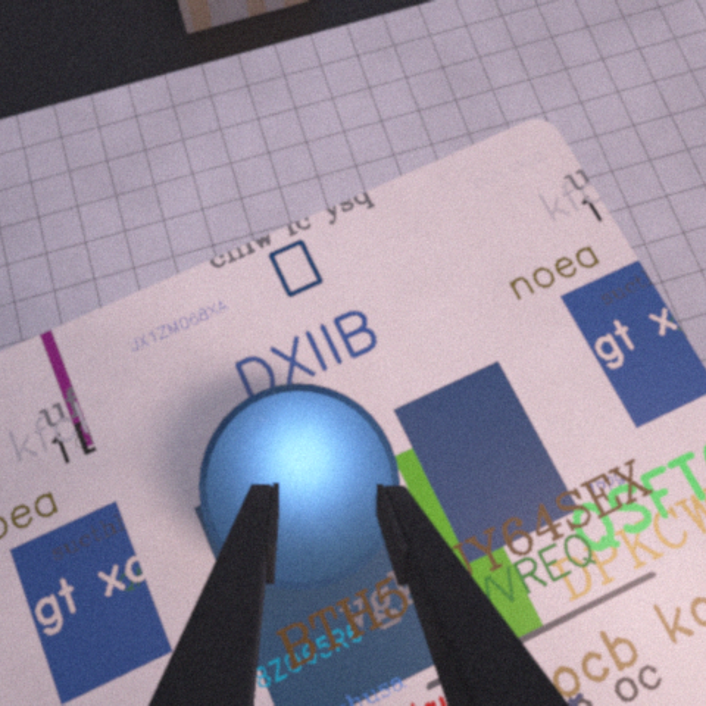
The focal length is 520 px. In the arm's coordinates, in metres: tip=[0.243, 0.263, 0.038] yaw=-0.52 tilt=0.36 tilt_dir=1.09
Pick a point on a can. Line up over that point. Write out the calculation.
Can: at (312, 474)
Where the gripper would land: (321, 486)
Offset right in the image: about -0.003 m
Offset up in the image: about 0.004 m
Image right, in the arm's axes = (cos(yaw), sin(yaw)) = (cos(-0.52), sin(-0.52)) = (0.868, -0.497)
Image up, in the arm's axes = (-sin(yaw), cos(yaw)) = (0.497, 0.868)
Move = offset right * image right + offset up * image up = -0.003 * (0.868, -0.497) + 0.004 * (0.497, 0.868) = (-0.001, 0.005) m
Target = tip + move = (0.243, 0.263) + (-0.001, 0.005) = (0.242, 0.268) m
Length of the move = sqrt((-0.001)^2 + 0.005^2) = 0.005 m
Lined up to begin with (within 0.02 m)? 0.005 < 0.02, so yes
